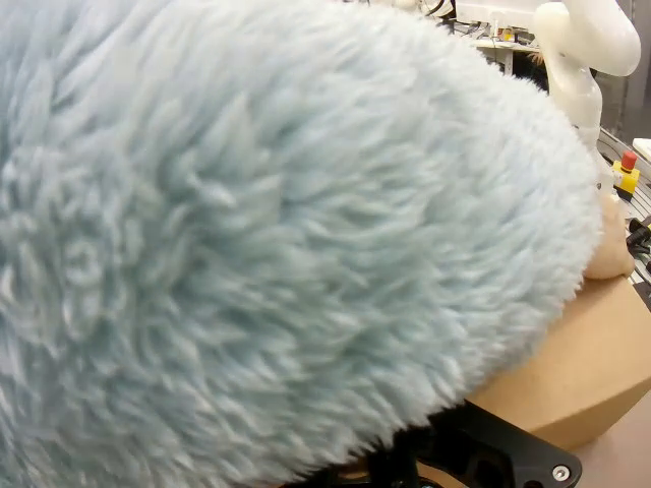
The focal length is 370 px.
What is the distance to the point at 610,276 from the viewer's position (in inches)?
7.37

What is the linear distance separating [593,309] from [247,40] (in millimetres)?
214

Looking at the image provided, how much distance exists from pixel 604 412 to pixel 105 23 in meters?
0.256

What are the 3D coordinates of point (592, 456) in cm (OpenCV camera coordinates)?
(19.2, 14.9, 18.1)

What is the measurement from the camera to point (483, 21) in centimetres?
170.1

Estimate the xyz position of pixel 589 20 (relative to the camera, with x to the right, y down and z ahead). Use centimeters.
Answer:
(42.2, -36.3, 39.1)

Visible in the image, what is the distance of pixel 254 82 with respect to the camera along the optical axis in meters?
0.059

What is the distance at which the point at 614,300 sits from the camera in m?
0.171

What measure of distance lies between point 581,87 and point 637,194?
1.167ft

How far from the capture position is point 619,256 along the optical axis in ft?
0.623

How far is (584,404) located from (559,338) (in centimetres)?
3.9

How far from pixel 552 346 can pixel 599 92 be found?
0.617 m

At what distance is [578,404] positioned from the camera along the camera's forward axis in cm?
13.1

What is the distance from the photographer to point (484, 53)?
174.2 centimetres

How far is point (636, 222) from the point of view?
20.20 inches

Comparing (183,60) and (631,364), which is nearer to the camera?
(183,60)

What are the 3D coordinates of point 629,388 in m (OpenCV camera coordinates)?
(0.153, 0.070, 0.129)

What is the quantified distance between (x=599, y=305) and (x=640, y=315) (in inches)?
1.22

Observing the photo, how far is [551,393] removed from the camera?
139 millimetres
